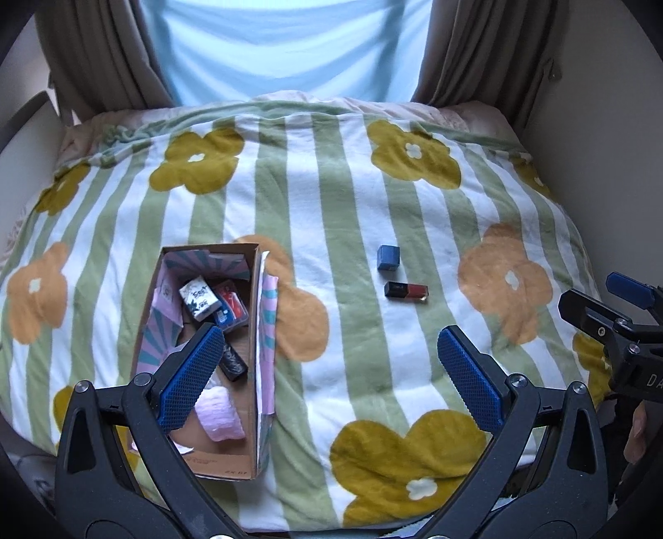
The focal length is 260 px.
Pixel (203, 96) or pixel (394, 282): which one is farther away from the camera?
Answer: Pixel (203, 96).
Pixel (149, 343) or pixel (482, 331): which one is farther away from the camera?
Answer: Pixel (482, 331).
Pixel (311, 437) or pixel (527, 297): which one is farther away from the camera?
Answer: Pixel (527, 297).
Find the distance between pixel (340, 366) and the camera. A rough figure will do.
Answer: Roughly 0.38 metres.
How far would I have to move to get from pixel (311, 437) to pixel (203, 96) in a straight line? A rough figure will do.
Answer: Roughly 1.25 metres.
